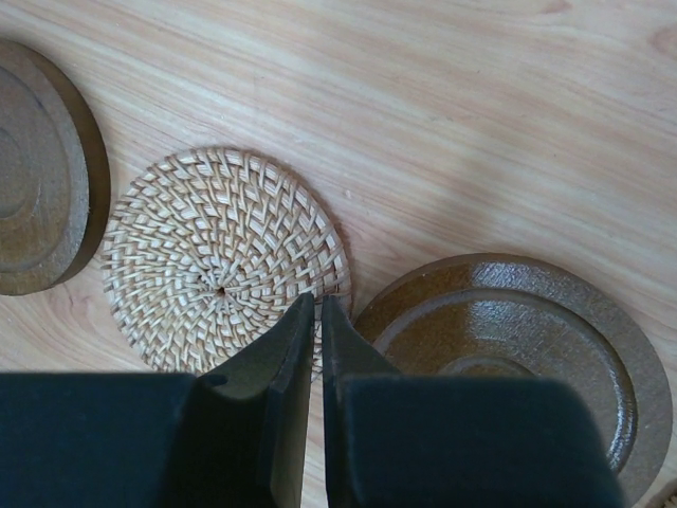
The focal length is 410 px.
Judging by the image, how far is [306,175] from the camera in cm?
14.9

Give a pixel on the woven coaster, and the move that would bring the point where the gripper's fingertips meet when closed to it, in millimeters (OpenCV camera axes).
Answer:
(217, 259), offset (-39, -16, 9)

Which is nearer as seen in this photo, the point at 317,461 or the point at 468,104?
the point at 468,104

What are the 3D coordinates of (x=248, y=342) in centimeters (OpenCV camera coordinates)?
(-3.5, 3.6, 16.4)

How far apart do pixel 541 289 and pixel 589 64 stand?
2.70 inches

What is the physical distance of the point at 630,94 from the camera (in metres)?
0.119

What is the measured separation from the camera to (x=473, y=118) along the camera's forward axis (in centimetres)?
13.1

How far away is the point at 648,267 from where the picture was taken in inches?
5.03

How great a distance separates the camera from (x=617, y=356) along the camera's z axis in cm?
12.7

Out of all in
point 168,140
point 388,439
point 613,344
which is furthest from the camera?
point 168,140

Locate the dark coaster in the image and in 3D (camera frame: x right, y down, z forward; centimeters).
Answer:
(518, 349), at (6.0, 3.2, 13.5)

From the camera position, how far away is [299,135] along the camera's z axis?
14.6cm

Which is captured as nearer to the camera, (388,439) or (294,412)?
(388,439)

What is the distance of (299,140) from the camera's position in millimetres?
147

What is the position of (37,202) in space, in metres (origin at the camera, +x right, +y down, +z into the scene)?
(-0.126, -0.021, 0.171)

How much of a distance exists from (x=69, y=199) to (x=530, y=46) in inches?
7.00

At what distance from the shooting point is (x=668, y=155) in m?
0.120

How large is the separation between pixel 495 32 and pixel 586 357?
10.5cm

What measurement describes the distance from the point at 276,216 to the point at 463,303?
7.2cm
